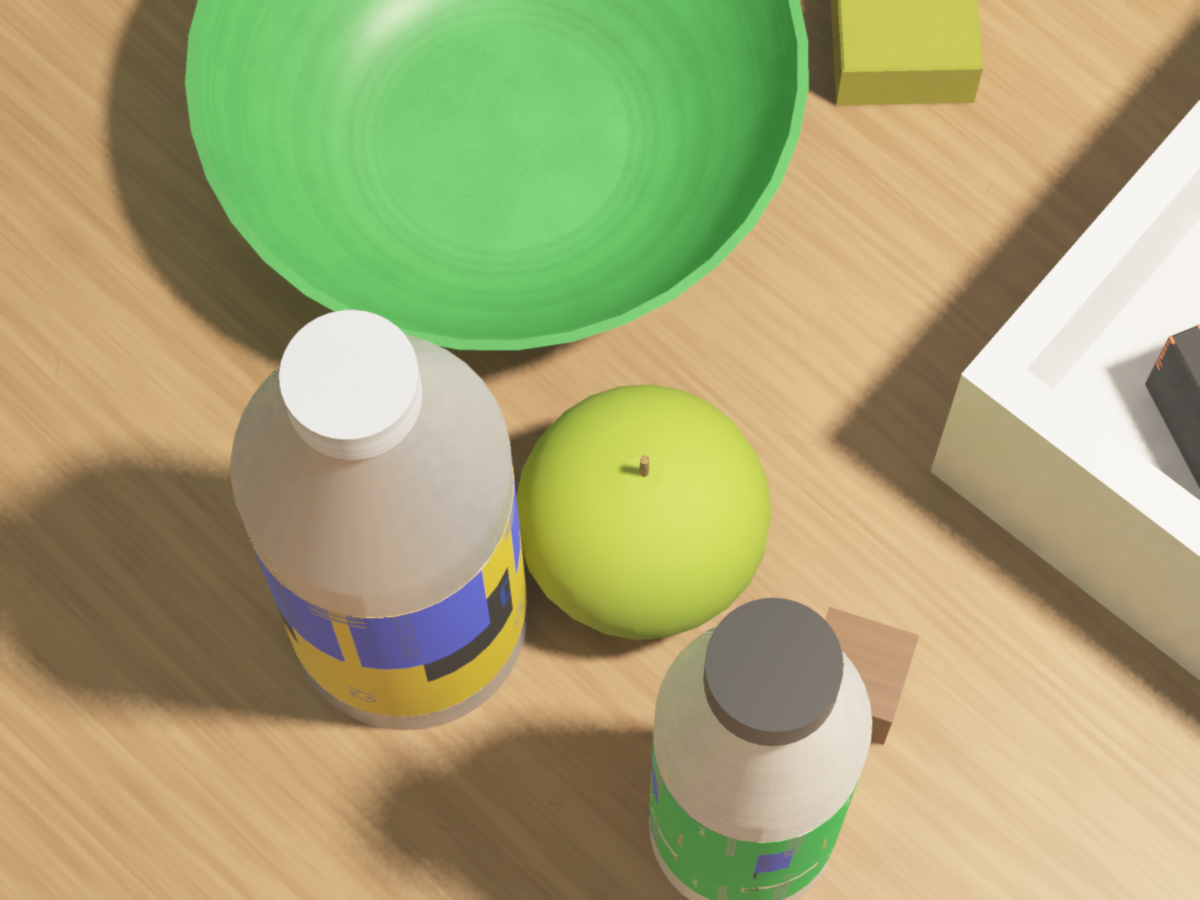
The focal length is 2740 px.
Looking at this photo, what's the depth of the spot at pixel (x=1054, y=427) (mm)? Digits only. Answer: 701
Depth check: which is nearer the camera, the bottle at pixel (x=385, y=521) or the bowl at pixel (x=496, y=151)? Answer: bottle
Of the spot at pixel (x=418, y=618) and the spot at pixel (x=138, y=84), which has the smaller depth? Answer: spot at pixel (x=418, y=618)
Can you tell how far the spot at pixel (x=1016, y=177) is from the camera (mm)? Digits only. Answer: 808
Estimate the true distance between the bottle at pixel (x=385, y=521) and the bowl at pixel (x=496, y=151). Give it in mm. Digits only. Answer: 217
